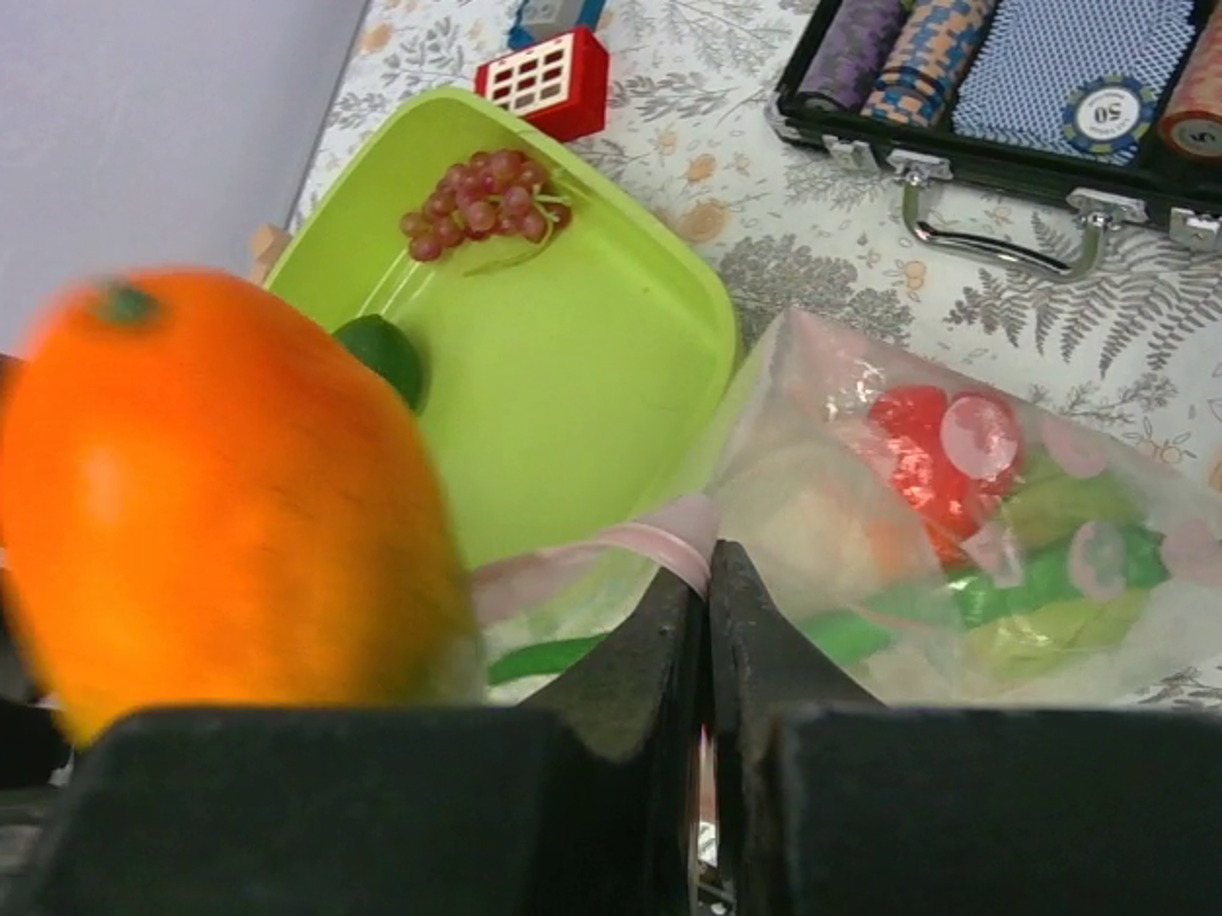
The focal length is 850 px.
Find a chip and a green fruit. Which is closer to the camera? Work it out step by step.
Chip: pixel (1109, 112), depth ≈ 39.5 cm
Green fruit: pixel (369, 336), depth ≈ 55.9 cm
Compare the depths: 39.5 < 55.9
Answer: chip
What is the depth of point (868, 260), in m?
0.465
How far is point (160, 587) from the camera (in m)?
0.092
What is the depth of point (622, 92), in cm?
58.3
